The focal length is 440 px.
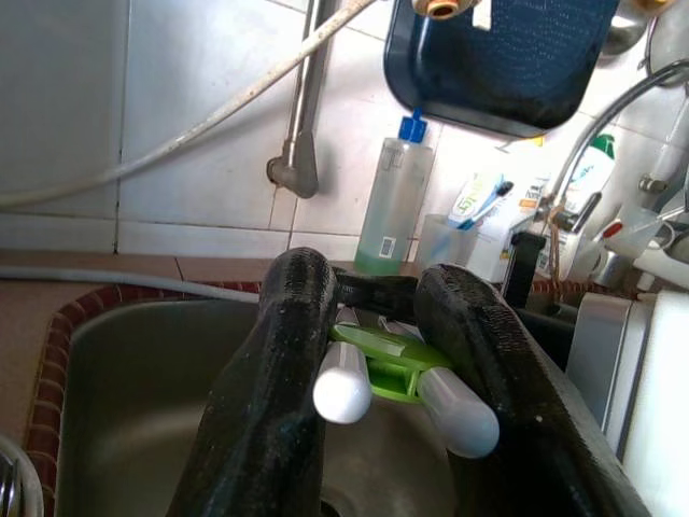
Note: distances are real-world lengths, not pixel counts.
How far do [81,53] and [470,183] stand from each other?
1.547 ft

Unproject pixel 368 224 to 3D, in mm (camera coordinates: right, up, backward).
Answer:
(28, 38, -543)

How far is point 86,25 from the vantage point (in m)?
0.375

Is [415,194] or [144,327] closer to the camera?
[144,327]

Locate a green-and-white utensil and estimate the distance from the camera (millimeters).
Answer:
(393, 373), 74 millimeters

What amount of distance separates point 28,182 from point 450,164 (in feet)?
1.629

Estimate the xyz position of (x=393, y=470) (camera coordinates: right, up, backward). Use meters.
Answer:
(0.052, -0.237, -0.475)

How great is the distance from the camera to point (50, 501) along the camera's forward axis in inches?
8.05

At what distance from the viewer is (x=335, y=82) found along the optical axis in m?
0.498

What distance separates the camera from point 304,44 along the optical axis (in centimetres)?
38.2

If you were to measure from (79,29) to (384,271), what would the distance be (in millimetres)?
395

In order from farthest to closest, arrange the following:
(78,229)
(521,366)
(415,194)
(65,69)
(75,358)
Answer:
(415,194) → (78,229) → (65,69) → (75,358) → (521,366)

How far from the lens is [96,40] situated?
0.380 meters

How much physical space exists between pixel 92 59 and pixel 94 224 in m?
0.152

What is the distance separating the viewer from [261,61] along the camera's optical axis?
0.452m

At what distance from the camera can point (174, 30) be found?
40.7 centimetres

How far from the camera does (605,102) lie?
69.1 cm

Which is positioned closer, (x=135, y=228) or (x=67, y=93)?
(x=67, y=93)
